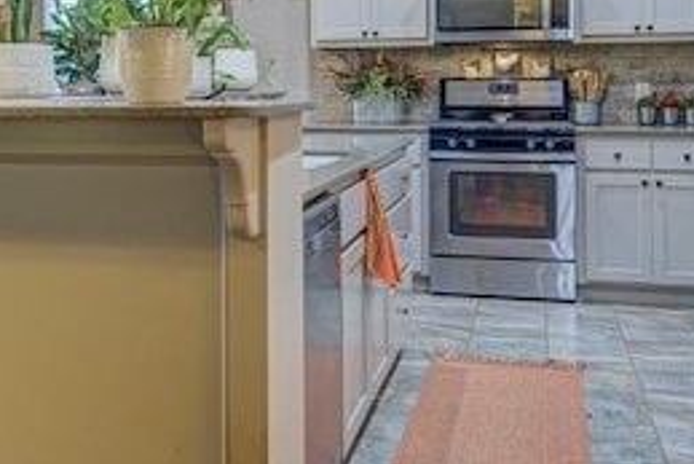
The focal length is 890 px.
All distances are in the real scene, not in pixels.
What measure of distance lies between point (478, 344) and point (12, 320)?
9.35 ft

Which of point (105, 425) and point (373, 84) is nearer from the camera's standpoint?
point (105, 425)

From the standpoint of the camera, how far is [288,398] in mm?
1756

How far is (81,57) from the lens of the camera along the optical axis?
6.46ft

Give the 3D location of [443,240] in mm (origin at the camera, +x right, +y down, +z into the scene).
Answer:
(539, 29, 5162)

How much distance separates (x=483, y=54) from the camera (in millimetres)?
5608

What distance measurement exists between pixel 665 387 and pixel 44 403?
8.91 feet

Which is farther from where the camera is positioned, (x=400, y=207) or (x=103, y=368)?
(x=400, y=207)

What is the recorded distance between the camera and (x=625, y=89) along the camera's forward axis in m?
5.48

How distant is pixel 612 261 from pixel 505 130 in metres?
0.91

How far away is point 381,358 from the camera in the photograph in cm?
336

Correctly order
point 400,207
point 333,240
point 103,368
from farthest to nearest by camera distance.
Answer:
point 400,207 > point 333,240 > point 103,368

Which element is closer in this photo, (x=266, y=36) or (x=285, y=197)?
(x=285, y=197)

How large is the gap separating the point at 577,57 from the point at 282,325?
4.30 m

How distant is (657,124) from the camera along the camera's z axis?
5.34 meters

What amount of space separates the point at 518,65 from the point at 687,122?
1.03m

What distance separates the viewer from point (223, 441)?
165 cm

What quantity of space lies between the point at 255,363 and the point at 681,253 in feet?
12.6

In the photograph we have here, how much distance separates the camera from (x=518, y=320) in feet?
15.4

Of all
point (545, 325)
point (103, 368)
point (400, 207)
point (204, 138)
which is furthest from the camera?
point (545, 325)

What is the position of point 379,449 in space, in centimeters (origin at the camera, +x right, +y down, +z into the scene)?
(10, 69, 305)

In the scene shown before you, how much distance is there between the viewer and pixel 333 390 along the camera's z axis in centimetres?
254

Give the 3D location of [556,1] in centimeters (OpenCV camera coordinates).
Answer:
(119, -132, 502)
